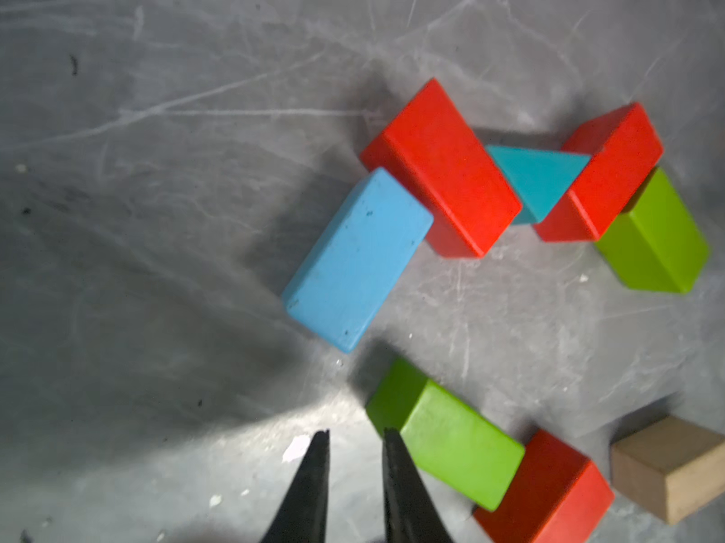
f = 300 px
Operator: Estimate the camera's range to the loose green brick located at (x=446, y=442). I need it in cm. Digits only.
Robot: 11.9
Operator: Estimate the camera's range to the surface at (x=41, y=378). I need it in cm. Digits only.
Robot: 10.6
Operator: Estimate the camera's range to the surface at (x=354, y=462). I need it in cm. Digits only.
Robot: 13.9
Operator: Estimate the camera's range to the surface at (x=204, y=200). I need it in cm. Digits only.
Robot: 11.7
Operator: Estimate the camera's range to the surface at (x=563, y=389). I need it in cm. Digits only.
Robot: 17.3
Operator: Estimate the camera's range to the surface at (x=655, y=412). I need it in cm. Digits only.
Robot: 19.6
